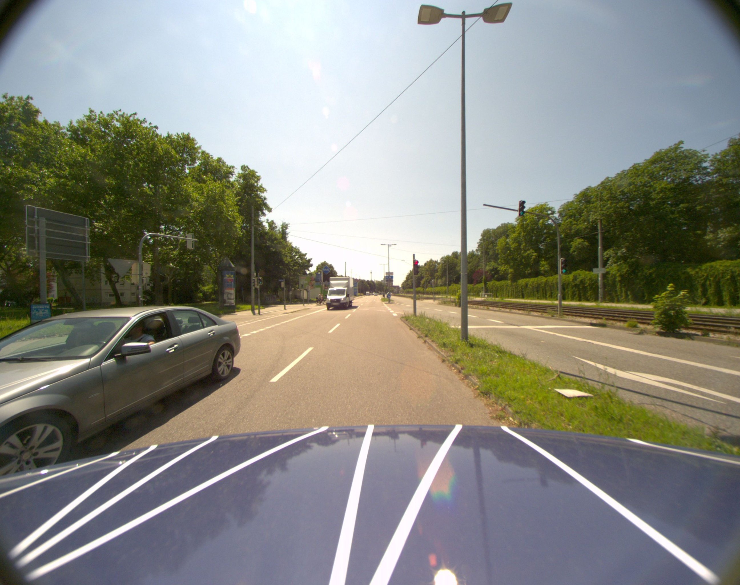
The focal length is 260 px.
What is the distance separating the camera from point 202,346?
4.33 meters

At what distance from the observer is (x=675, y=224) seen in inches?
818

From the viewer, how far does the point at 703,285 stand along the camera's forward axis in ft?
57.6

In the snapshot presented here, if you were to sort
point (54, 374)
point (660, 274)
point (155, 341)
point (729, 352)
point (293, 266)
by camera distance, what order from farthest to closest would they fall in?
1. point (293, 266)
2. point (660, 274)
3. point (729, 352)
4. point (155, 341)
5. point (54, 374)

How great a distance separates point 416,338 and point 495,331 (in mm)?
3762

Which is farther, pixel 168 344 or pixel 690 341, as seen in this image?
pixel 690 341

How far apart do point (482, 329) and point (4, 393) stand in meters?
12.1

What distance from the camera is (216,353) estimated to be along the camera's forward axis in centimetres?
462

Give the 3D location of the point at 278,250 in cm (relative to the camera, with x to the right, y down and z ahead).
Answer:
(-1868, -894, 5224)

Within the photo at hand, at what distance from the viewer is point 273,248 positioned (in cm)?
4823

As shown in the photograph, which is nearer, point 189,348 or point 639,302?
point 189,348

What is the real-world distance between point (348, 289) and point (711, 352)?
78.7 feet

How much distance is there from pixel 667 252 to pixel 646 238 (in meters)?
1.97

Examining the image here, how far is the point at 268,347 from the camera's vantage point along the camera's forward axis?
8462mm

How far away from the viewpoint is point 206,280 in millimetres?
63166

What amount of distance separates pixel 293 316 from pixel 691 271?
2869cm

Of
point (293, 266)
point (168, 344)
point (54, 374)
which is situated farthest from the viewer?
point (293, 266)

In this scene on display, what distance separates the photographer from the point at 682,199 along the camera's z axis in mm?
21852

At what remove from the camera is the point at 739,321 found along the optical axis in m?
12.1

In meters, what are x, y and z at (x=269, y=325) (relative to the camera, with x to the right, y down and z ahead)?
(-5.75, 1.70, 14.63)

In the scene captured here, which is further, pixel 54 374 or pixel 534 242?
pixel 534 242

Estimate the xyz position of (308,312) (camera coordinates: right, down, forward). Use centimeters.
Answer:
(-586, 154, 2416)

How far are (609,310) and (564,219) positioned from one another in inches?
1059
